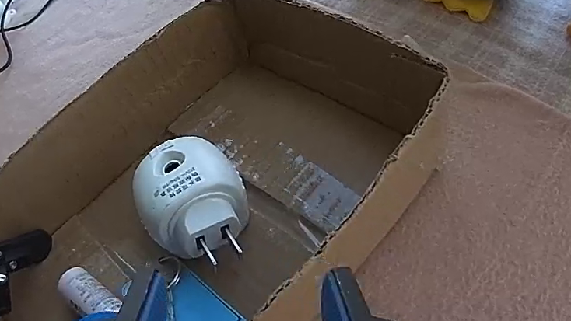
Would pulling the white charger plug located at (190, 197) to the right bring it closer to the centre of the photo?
yes

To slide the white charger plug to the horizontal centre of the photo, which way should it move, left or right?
right

